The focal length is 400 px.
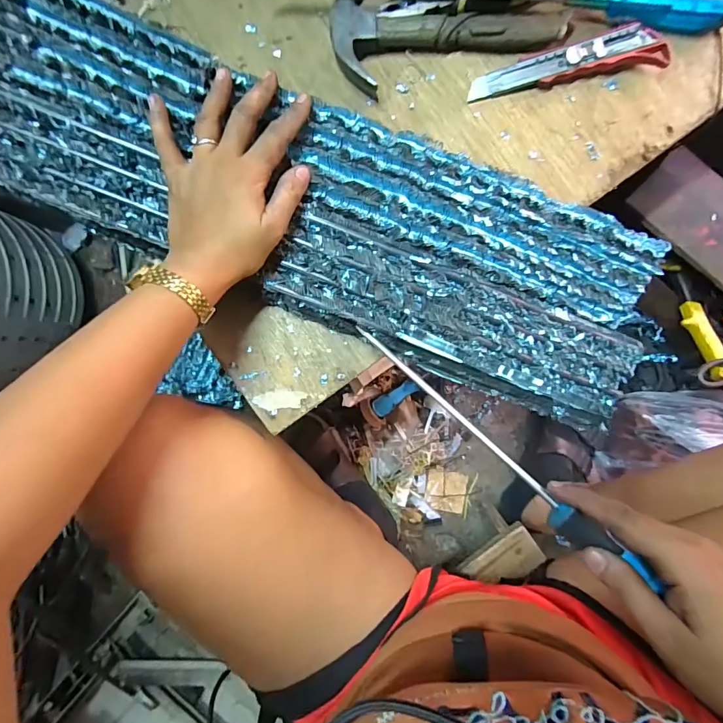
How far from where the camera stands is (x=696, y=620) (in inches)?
8.72

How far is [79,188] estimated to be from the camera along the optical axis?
326mm

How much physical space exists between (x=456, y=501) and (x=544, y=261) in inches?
19.10

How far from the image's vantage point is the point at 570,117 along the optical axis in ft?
1.111

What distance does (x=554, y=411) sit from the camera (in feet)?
1.183

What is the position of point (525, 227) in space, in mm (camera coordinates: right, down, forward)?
(136, -112, 324)

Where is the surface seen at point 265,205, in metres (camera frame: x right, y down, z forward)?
(-0.072, -0.119, 0.300)

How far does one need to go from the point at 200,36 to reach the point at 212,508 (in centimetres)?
40.7

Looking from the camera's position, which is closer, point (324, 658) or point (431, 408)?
point (324, 658)

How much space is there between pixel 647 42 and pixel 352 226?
297 millimetres

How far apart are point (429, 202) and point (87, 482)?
0.989 ft

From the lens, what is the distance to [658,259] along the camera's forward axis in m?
0.328

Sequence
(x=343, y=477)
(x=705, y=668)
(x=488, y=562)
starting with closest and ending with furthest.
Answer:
(x=705, y=668) < (x=488, y=562) < (x=343, y=477)

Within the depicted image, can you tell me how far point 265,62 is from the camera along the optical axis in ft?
1.146

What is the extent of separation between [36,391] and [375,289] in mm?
227

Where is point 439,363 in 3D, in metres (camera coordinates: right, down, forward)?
(0.068, 0.000, 0.349)

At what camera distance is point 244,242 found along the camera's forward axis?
11.57 inches

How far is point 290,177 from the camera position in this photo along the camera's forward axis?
30.0 cm

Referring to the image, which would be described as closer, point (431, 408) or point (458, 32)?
point (458, 32)

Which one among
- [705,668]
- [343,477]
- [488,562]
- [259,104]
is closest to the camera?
[705,668]

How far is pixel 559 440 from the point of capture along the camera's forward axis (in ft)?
2.039

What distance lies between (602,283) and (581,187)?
0.089m

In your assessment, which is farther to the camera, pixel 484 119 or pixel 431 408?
pixel 431 408
